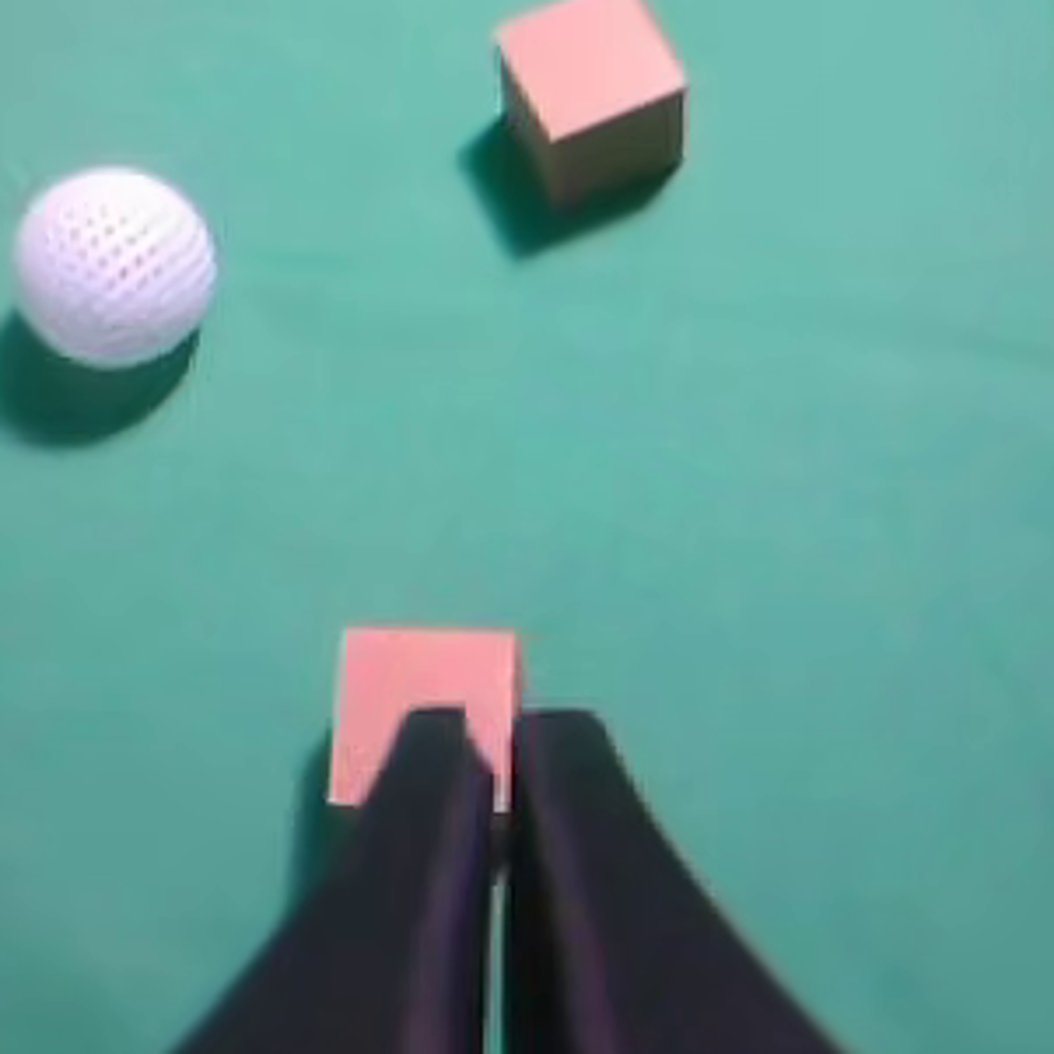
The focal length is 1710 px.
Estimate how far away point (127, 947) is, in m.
0.310
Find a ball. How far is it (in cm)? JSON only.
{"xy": [117, 267], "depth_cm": 33.5}
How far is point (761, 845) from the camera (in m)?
0.309
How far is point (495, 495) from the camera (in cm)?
34.2
